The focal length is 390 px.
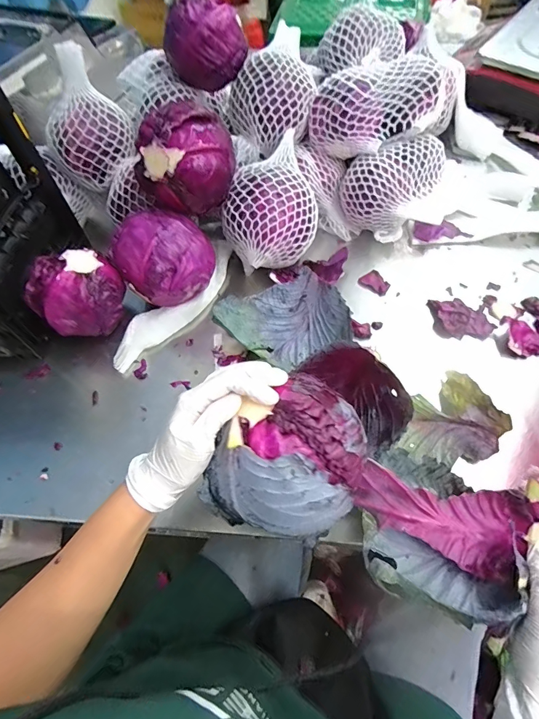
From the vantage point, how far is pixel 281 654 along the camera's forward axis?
44.1 centimetres

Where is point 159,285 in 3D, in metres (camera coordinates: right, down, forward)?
(-0.139, -0.094, 0.492)

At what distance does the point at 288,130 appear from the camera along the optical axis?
55.1cm

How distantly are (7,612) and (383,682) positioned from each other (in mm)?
449

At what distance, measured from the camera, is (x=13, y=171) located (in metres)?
0.59

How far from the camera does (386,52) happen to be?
0.61 metres

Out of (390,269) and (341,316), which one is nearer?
(341,316)

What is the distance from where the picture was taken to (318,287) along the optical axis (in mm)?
520

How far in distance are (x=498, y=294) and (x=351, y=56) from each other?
430mm

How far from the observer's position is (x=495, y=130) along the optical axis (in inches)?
28.23

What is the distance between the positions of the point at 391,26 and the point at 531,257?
1.381ft

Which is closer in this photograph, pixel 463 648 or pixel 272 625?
pixel 272 625

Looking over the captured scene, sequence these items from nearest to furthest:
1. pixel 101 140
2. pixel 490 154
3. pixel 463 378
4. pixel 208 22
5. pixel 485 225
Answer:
pixel 463 378, pixel 208 22, pixel 101 140, pixel 485 225, pixel 490 154

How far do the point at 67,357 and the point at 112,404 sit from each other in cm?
11.1

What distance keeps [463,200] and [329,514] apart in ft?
1.90

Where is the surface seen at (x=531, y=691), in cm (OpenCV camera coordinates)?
(18.2, 23.0, 27.0)

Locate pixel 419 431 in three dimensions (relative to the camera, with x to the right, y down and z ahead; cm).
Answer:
(17.5, 8.3, 45.3)

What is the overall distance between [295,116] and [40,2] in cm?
145.7

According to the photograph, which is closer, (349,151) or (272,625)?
(272,625)

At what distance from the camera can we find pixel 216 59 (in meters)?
0.53

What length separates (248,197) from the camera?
1.681ft

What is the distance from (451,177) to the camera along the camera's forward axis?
2.244ft

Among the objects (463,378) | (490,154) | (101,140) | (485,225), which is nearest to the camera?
(463,378)
